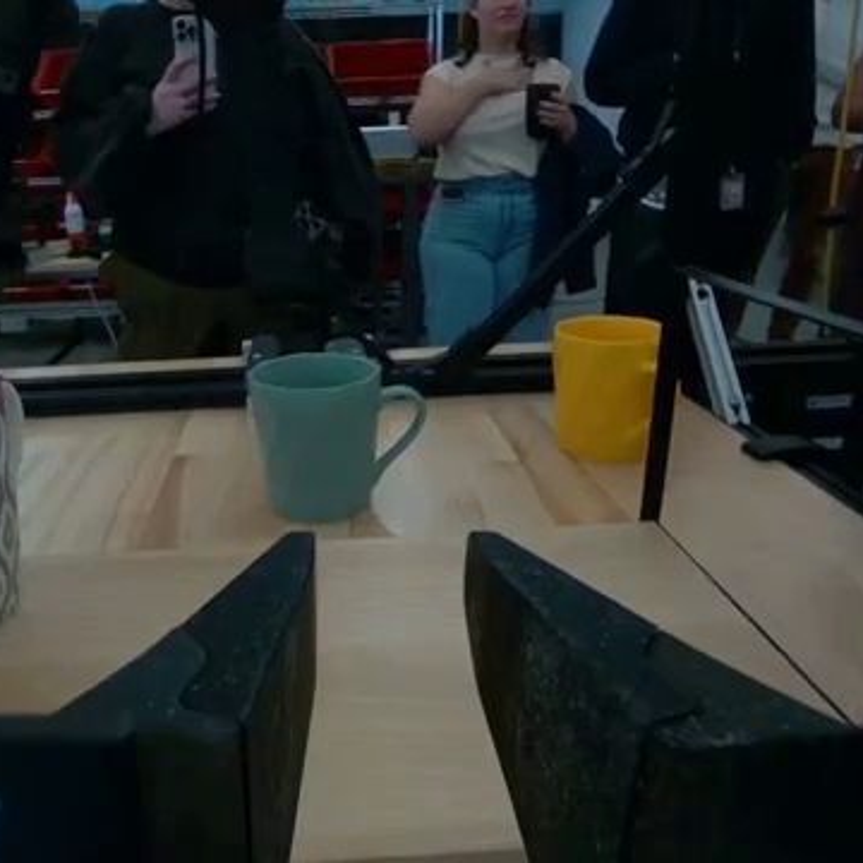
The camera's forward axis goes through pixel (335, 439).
Measured from the gripper fingertips, where does the teal green mug sit? Use inches and the camera axes x right, y down, z forward, and give x, y, z.
(-0.8, -1.8, 14.8)
